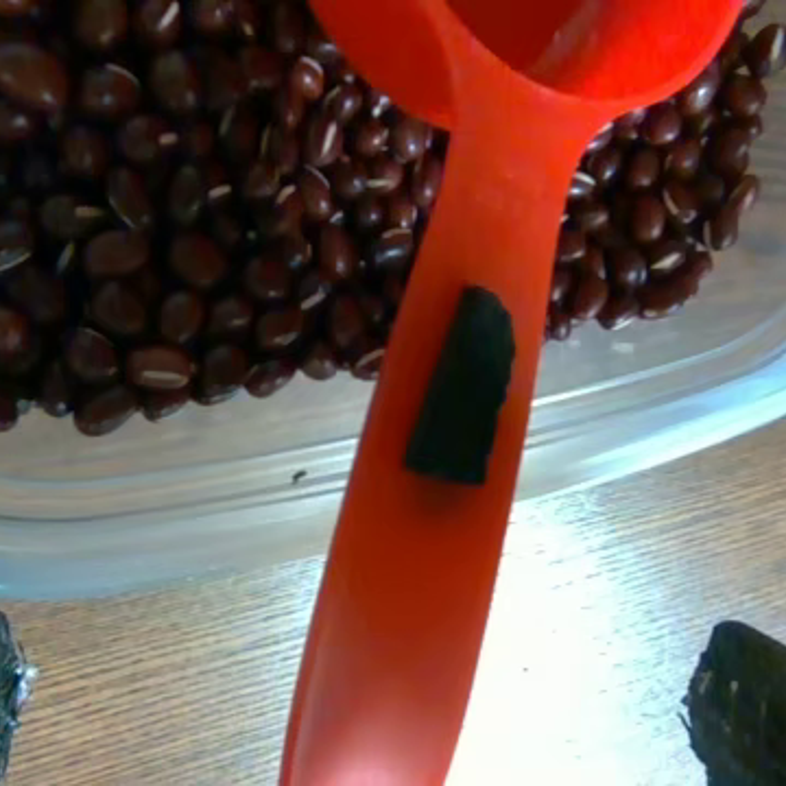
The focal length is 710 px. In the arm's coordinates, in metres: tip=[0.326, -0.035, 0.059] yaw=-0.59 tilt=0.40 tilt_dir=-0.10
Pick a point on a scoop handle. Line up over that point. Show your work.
Scoop handle: at (418, 542)
Spot straight below the gripper: (363, 651)
Offset right in the image ≈ -0.002 m
Offset up in the image ≈ 0.026 m
Image right, in the arm's axes = (cos(yaw), sin(yaw)) = (cos(-0.59), sin(-0.59)) = (0.831, -0.556)
Image up, in the arm's axes = (-sin(yaw), cos(yaw)) = (0.556, 0.831)
Move = offset right * image right + offset up * image up = -0.002 * (0.831, -0.556) + 0.026 * (0.556, 0.831) = (0.013, 0.023) m
Target = tip + move = (0.326, -0.035) + (0.013, 0.023) = (0.339, -0.012) m
Distance to move = sqrt(0.013^2 + 0.023^2) = 0.026 m
Lined up to begin with (within 0.02 m)? 0.026 >= 0.02, so no
